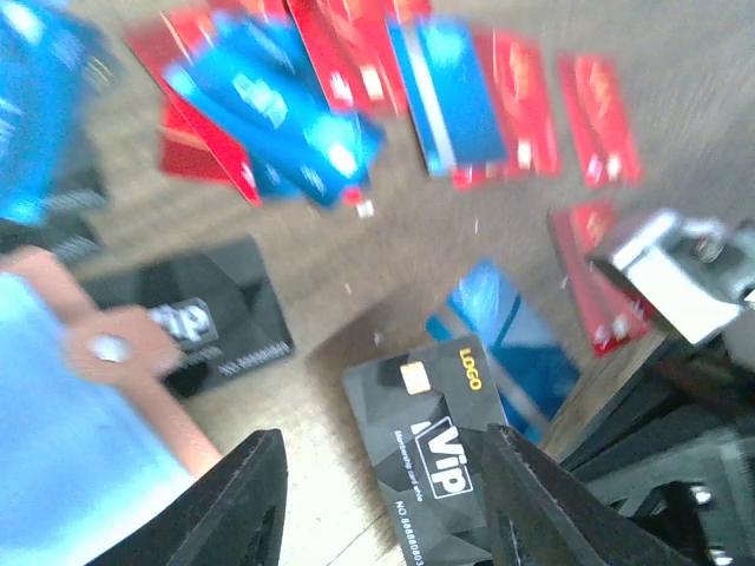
1. is the blue card at pixel <536, 376> left or right of the black VIP card at pixel <214, 297> in this picture? Return JSON.
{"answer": "right"}
2. Judging by the camera view, is the red VIP card at pixel <606, 150> farther away than 4.6 in from the gripper's fingertips, straight-line? Return JSON.
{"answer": true}
3. Starting at the black VIP card at pixel <214, 297> in the picture, would you move down or up to reach the red VIP card at pixel <606, 150>? Return JSON.
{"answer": "up"}
4. to bring the black VIP card at pixel <214, 297> to the red VIP card at pixel <606, 150>, closer to camera or farther from camera? Return JSON.
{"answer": "farther"}
5. To get to the red VIP card at pixel <606, 150>, what vertical direction in the photo does the blue card at pixel <536, 376> need to move in? Return JSON.
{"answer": "up"}
6. Would the gripper's fingertips pass the blue card at pixel <536, 376> on a forward move of 7 in? Return JSON.
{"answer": true}
